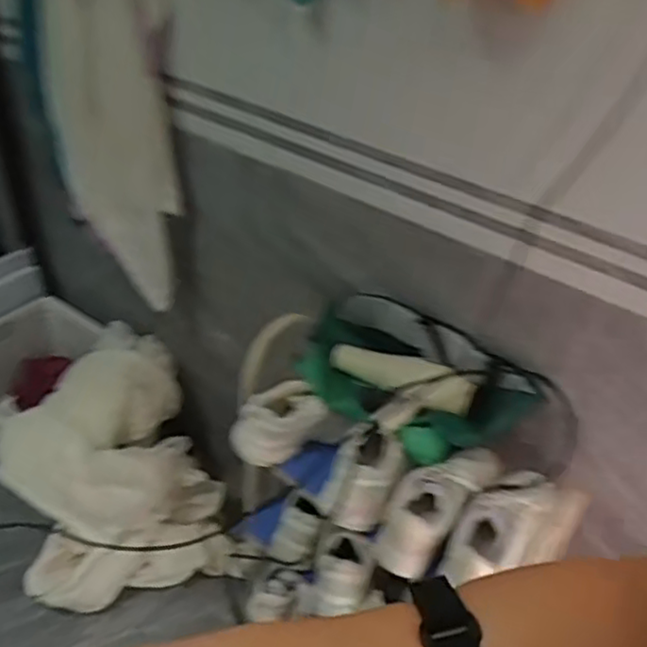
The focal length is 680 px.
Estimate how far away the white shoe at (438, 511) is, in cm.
104.8
